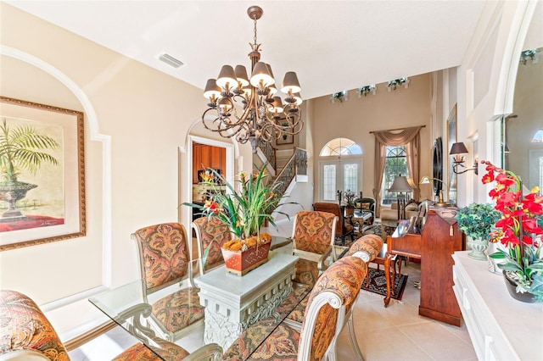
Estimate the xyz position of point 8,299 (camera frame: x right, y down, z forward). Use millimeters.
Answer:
(-981, 445, 808)

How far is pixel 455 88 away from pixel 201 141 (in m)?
3.93

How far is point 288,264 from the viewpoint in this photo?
1826 mm

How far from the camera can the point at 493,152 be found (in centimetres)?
161

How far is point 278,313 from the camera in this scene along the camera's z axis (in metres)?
1.55

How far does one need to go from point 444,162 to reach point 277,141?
19.4ft

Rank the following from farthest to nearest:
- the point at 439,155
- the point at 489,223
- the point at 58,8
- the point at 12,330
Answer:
the point at 439,155, the point at 58,8, the point at 489,223, the point at 12,330

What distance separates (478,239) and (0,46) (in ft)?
12.8

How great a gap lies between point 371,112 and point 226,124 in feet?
24.1

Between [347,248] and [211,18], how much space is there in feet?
8.89

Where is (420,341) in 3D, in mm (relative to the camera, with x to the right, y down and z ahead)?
(1379, 1496, 2002)

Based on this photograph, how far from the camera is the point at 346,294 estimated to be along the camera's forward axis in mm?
830

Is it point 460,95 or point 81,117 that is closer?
point 81,117

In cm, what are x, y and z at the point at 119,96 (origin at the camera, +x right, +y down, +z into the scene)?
(-173, -96, 246)

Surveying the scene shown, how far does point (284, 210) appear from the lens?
23.6 ft

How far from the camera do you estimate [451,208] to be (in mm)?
2471

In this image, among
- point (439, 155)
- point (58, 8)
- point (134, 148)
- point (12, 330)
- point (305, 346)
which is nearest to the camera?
point (12, 330)

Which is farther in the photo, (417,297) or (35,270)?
(417,297)

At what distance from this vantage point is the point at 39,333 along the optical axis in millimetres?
705

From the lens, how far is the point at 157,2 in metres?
1.79

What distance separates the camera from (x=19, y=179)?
5.90 ft

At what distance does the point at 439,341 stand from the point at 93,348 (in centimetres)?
317
